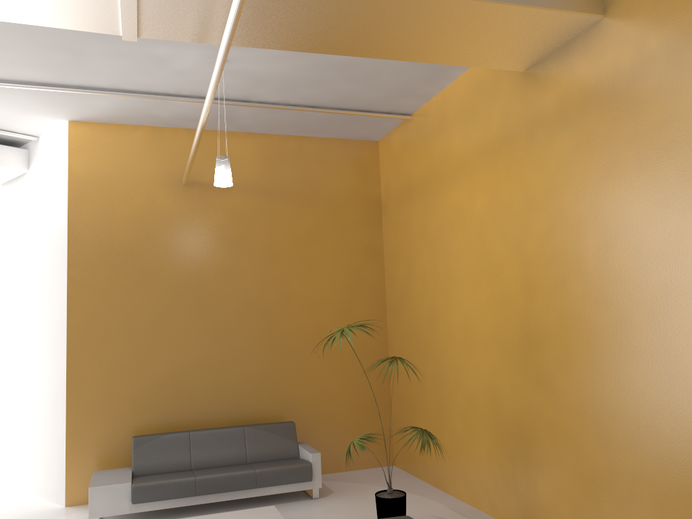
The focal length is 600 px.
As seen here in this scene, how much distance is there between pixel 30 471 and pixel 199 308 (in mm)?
2876

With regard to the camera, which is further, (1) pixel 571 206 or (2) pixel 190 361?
(2) pixel 190 361

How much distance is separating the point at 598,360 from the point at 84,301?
221 inches

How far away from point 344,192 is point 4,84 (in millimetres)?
4188

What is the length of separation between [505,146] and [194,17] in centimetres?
301

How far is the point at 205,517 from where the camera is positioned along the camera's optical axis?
5.71 metres

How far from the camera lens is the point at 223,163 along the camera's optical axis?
18.4ft

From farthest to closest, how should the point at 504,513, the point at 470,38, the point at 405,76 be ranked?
the point at 405,76 > the point at 504,513 > the point at 470,38

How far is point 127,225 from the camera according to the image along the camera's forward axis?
288 inches

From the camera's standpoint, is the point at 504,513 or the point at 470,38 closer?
the point at 470,38

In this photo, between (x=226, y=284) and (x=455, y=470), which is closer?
(x=455, y=470)

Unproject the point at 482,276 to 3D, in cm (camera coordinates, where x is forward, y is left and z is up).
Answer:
(599, -136, -17)

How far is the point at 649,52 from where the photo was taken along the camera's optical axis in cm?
402

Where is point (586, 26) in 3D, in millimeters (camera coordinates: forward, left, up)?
(4536, -1818, 1762)

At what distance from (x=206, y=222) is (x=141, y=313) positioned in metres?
1.38

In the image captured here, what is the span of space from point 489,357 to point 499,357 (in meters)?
0.18

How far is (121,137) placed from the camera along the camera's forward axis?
741 centimetres

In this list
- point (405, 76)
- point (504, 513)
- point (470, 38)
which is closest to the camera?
point (470, 38)

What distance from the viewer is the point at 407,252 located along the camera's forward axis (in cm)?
766

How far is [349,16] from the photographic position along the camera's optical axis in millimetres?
4155

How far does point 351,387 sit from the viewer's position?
315 inches

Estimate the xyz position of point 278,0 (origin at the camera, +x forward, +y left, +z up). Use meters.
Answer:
(3.89, 0.44, 1.68)

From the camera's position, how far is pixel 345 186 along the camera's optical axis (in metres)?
8.31
